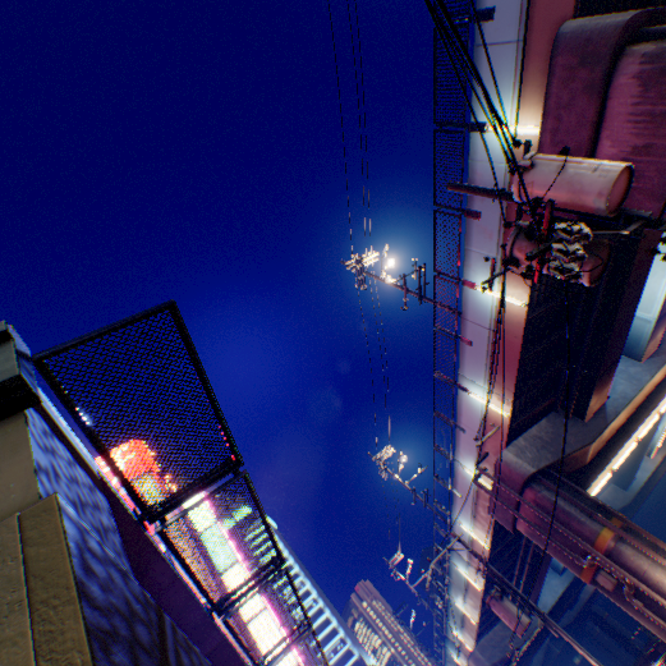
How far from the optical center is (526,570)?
81.5 feet

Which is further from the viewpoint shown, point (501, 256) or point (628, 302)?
point (628, 302)

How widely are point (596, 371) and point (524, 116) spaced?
10256 mm

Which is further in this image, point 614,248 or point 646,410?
point 646,410

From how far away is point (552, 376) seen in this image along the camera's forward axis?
17226 mm

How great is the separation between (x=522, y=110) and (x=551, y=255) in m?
6.36

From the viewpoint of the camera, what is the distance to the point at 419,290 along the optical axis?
17473 mm

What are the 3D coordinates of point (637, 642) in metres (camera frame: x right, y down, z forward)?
(46.57, 47.26, 58.44)

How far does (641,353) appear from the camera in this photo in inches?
750

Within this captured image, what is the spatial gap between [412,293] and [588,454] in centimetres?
1009

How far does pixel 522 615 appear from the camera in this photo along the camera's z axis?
15.1 metres

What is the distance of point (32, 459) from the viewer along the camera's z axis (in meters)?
2.40

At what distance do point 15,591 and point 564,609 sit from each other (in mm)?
40748

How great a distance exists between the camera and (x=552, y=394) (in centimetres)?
1737

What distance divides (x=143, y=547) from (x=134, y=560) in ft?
0.57

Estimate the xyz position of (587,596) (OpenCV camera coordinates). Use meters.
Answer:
(33.99, 35.09, 51.51)

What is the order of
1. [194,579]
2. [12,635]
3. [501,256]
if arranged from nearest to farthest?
[12,635] < [194,579] < [501,256]

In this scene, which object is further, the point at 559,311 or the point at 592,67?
the point at 559,311

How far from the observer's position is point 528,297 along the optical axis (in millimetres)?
12636

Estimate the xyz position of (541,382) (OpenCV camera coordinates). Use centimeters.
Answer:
(845, 203, 1595)

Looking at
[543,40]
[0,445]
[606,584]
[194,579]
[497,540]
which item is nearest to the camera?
[0,445]

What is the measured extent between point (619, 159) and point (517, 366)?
24.8ft

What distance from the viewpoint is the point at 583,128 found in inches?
343
